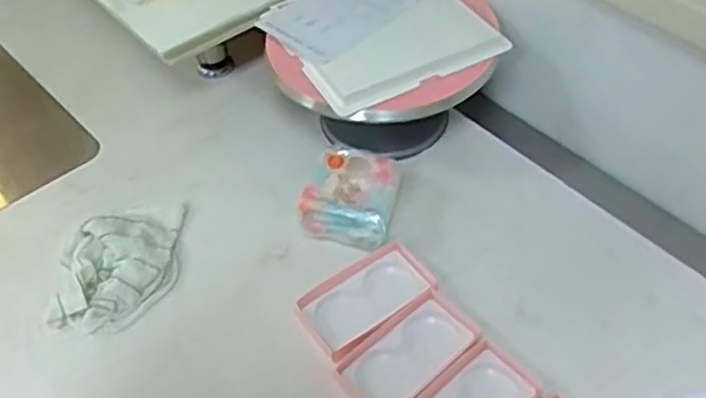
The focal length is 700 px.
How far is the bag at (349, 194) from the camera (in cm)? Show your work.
Endpoints: (358, 150), (336, 242)
True span ≈ 11.7 cm
Span in pixels = √((358 − 336)² + (242 − 150)²) = 95 px
Depth = focal length × true span ÷ span in pixels = 700 × 11.7 ÷ 95 = 86.2 cm
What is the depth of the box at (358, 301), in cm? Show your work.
Endpoints: (311, 335), (415, 258)
True span ≈ 14.6 cm
Span in pixels = √((415 − 311)² + (335 − 258)²) = 129 px
Depth = focal length × true span ÷ span in pixels = 700 × 14.6 ÷ 129 = 79.2 cm
